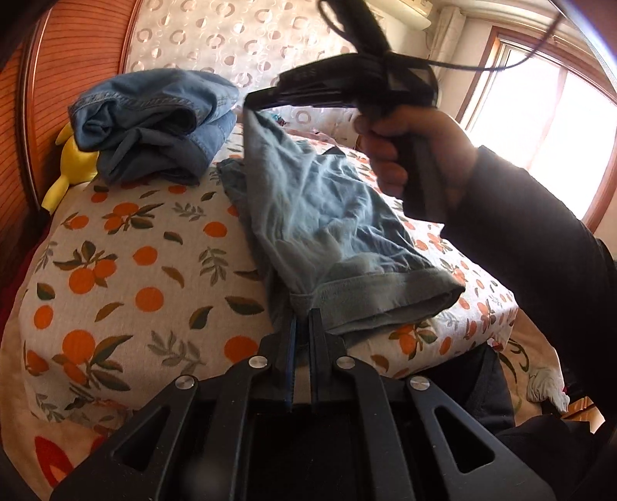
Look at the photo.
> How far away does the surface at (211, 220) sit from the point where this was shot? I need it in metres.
The depth is 0.192 metres.
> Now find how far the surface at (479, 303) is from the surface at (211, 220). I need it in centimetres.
Best guess: 31.9 centimetres.
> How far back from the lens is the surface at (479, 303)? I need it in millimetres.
The depth is 239 millimetres.
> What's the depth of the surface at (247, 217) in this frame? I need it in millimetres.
It's roughly 202 millimetres from the lens.
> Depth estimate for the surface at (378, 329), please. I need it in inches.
The surface at (378, 329) sits about 6.6 inches away.
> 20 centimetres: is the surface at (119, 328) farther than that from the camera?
no
